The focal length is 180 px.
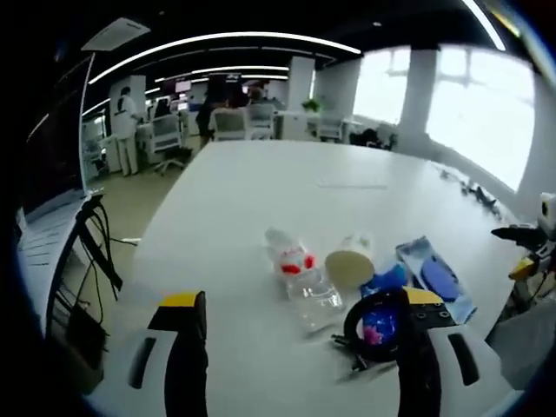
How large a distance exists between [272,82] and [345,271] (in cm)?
586.0

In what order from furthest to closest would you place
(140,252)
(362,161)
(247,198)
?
1. (362,161)
2. (247,198)
3. (140,252)

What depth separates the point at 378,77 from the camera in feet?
9.057

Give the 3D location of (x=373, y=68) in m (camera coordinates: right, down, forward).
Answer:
(1.656, -3.124, 2.777)

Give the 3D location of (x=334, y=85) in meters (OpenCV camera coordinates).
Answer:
(1.064, -3.664, 4.276)

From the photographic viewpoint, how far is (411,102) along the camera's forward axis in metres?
2.193

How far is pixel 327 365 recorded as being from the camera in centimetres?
16.4

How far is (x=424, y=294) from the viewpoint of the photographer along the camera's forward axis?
0.248 ft

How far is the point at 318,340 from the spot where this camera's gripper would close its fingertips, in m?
0.133

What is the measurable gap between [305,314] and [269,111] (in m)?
2.980

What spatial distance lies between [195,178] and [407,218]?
0.658m

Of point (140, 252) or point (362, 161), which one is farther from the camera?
point (362, 161)

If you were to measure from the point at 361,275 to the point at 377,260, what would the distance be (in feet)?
0.297

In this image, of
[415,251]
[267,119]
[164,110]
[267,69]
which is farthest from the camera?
[267,69]

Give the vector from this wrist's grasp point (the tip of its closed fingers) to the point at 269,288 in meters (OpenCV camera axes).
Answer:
(-0.037, 0.060, 0.130)

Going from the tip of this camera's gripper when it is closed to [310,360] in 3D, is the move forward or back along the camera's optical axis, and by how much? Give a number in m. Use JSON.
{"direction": "forward", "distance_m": 0.045}

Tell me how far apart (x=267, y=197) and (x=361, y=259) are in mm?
298

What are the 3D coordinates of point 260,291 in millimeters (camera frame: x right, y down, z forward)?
(-53, 113, 248)

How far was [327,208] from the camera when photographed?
0.451m

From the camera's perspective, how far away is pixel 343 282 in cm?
27.1

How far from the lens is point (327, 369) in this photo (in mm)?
159

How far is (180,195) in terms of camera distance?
0.433 m

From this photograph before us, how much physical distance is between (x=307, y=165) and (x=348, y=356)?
0.629 metres

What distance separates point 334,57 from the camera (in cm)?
378.1

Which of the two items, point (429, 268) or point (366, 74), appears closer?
point (429, 268)

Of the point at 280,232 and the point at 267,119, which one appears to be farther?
the point at 267,119

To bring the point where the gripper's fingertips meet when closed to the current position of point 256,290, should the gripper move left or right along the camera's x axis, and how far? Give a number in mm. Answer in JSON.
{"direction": "left", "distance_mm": 56}
